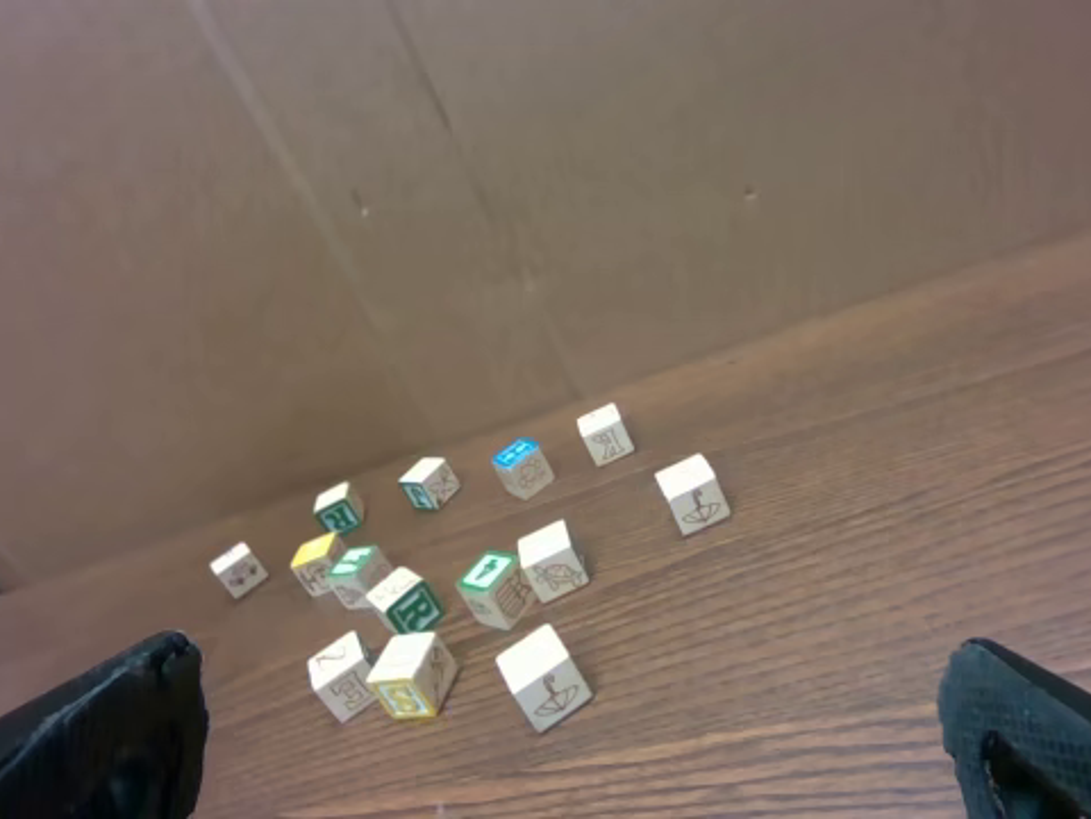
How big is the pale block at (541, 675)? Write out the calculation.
Real span ≈ 3.9 cm
Endpoints: (520, 642), (566, 715)
Apparent span = sqrt((566 - 520)^2 + (715 - 642)^2) = 86 px
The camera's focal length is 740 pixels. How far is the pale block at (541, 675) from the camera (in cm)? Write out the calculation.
Distance from the camera = focal length * real span / apparent span = 740 * 3.9 / 86 = 33.6 cm
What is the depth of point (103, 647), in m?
0.620
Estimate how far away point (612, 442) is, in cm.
52.3
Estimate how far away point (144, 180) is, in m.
0.617
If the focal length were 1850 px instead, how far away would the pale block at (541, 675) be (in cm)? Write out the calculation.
Distance from the camera = focal length * real span / apparent span = 1850 * 3.9 / 86 = 83.9 cm
